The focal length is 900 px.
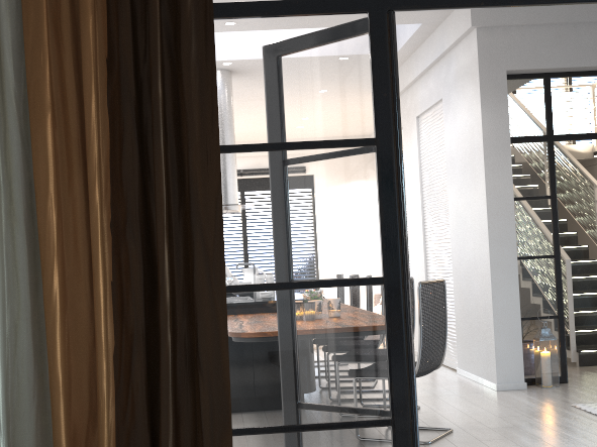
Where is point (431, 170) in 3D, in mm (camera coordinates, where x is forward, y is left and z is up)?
(9553, -1402, 562)

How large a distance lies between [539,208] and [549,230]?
21cm

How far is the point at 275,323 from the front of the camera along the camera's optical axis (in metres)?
3.27

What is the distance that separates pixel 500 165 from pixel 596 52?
1276mm

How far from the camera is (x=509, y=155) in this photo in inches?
303

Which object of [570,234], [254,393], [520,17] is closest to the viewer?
[254,393]

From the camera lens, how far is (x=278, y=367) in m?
3.27

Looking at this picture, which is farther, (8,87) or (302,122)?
(302,122)

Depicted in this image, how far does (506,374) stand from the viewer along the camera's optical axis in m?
7.61

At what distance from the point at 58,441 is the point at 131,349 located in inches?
14.6

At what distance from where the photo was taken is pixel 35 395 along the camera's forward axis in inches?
114

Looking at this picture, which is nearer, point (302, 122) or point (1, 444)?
point (1, 444)

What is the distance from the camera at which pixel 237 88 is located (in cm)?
330

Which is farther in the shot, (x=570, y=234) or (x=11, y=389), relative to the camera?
(x=570, y=234)

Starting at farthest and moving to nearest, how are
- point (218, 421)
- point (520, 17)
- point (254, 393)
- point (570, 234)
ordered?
point (570, 234) → point (520, 17) → point (254, 393) → point (218, 421)

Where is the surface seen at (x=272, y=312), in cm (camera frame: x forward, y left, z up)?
(327, 10, -33)

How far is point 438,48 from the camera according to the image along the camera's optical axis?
8725mm

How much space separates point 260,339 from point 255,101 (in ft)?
2.87

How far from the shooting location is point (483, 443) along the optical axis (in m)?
5.54

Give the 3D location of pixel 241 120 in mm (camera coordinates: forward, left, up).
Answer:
(3296, 209, 378)

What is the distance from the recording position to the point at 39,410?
290cm

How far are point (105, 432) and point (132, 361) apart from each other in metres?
0.24

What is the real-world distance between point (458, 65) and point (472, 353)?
2.65 m
